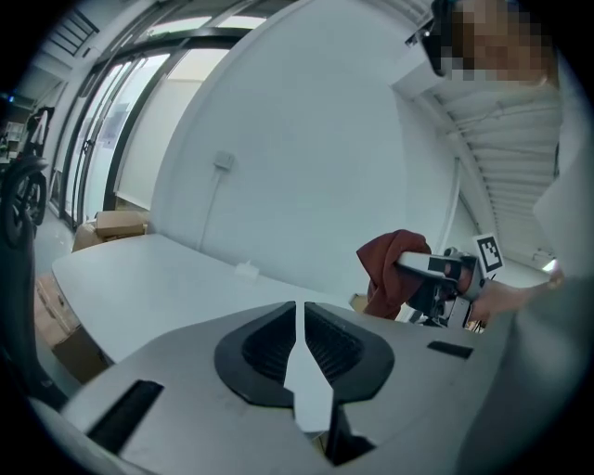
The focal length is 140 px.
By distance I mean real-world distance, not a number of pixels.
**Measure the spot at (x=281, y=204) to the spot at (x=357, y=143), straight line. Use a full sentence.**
As the crow flies, the spot at (x=281, y=204) to the spot at (x=357, y=143) is 592 mm.

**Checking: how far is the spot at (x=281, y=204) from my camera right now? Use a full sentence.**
From the viewpoint of this photo, the spot at (x=281, y=204) is 716 mm away.

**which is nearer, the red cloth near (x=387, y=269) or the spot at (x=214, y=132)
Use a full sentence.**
Between the red cloth near (x=387, y=269) and the spot at (x=214, y=132), the one more in the foreground is the red cloth near (x=387, y=269).

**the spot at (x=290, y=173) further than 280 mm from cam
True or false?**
True

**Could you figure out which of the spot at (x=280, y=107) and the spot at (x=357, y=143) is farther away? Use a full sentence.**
Looking at the spot at (x=280, y=107) and the spot at (x=357, y=143), the one further back is the spot at (x=357, y=143).

